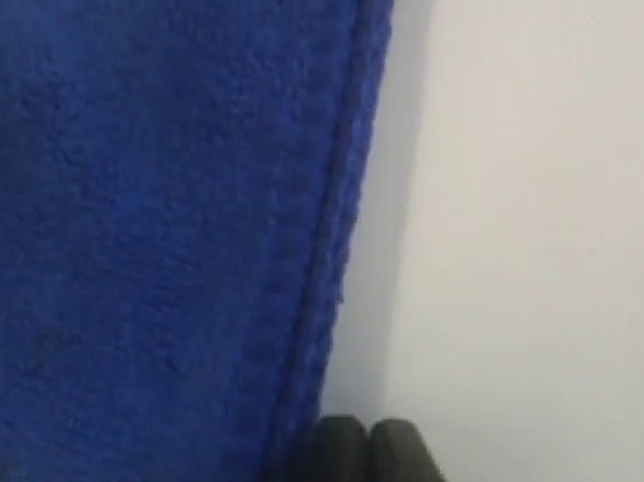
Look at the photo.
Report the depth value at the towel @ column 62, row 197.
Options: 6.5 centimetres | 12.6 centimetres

12.6 centimetres

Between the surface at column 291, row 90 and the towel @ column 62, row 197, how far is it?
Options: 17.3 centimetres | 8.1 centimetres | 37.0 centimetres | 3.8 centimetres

3.8 centimetres

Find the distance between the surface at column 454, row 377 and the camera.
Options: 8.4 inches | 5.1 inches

5.1 inches

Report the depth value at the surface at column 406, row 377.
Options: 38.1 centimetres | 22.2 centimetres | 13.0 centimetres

13.0 centimetres

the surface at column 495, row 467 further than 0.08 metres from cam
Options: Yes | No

Yes

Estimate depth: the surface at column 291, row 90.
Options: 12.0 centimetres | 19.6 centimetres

12.0 centimetres

